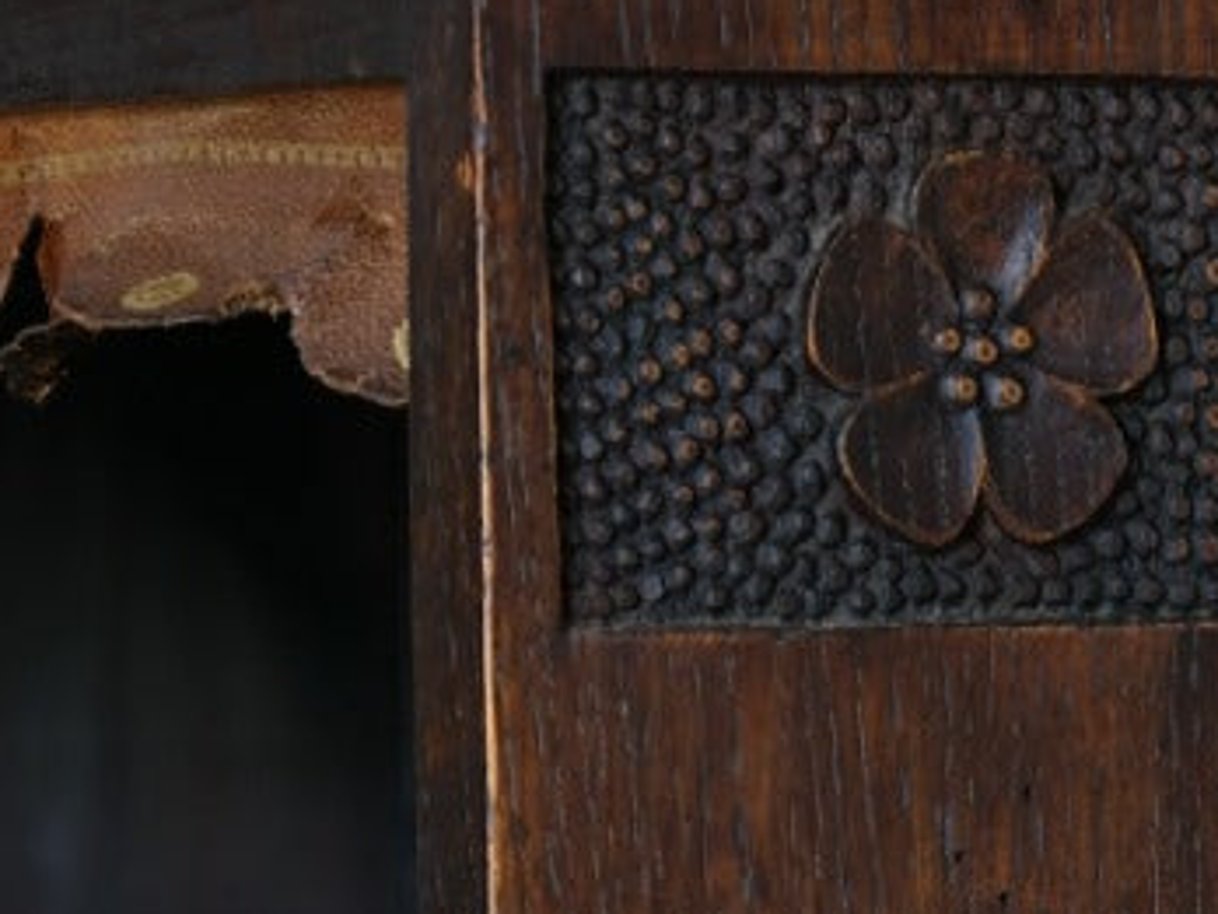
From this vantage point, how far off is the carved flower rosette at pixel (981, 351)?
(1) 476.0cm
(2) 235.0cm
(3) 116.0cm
3
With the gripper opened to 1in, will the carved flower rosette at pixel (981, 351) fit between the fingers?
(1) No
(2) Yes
1
